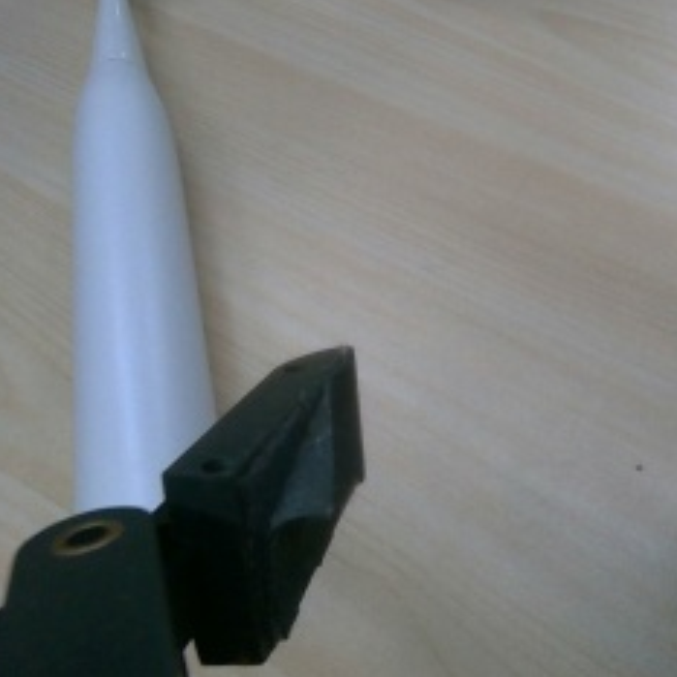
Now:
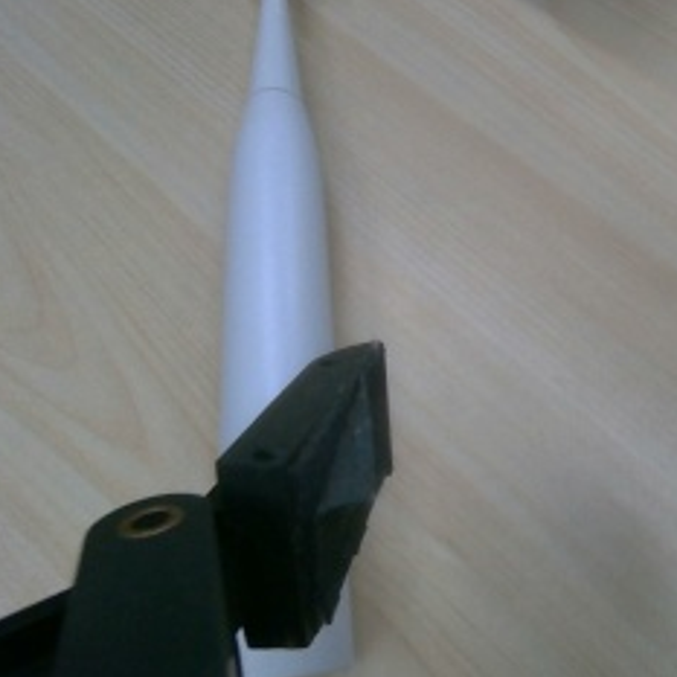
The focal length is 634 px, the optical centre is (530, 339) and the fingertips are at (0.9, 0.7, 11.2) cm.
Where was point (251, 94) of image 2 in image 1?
[91, 69]
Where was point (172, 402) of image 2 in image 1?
[41, 358]
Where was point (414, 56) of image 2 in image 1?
[260, 32]
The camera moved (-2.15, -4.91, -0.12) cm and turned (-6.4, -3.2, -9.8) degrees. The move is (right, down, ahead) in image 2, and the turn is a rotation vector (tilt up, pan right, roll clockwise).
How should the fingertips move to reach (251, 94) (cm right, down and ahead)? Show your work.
In image 1: (91, 69)
Lens distortion: small
Corrected for the turn = (91, 69) rotated by (6.4, 3.2, 9.8) degrees = (175, -79)
Shift in y = -79 − 94 = -173 px
Pixels from centre = -79 − 339 = -418 px
Depth = (focal length × move down − pixels from centre × move ahead) / shift = (634 × (-4.91) − (-418) × (-0.12)) / (-173) = (-3112.94 − 50.16) / (-173) = -3163.1 / (-173) = 18.3 cm
Right of the camera = (x − centre x) × depth / focal length = (251 − 530) × 18.3 / 634 = -8.1 cm
Down from the camera = (y − centre y) × depth / focal length = (94 − 339) × 18.3 / 634 = -7.1 cm
Offset = (right, down, depth) − fingertips = (-8.1, -7.1, 18.3) − (0.9, 0.7, 11.2) = (-9.0, -7.8, 7.1) cm
If I closed now, would that point be between the fingertips? no
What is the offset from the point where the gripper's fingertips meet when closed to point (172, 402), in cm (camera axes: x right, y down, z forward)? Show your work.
In image 1: (41, 358)
Lens distortion: small
Corrected for the turn = (41, 358) rotated by (6.4, 3.2, 9.8) degrees = (100, 210)
Shift in y = 210 − 402 = -192 px
Pixels from centre = 210 − 339 = -129 px
Depth = (focal length × move down − pixels from centre × move ahead) / shift = (634 × (-4.91) − (-129) × (-0.12)) / (-192) = (-3112.94 − 15.48) / (-192) = -3128.42 / (-192) = 16.3 cm
Right of the camera = (x − centre x) × depth / focal length = (172 − 530) × 16.3 / 634 = -9.2 cm
Down from the camera = (y − centre y) × depth / focal length = (402 − 339) × 16.3 / 634 = 1.6 cm
Offset = (right, down, depth) − fingertips = (-9.2, 1.6, 16.3) − (0.9, 0.7, 11.2) = (-10.1, 0.9, 5.1) cm
If I closed now, would that point be between the fingertips? no
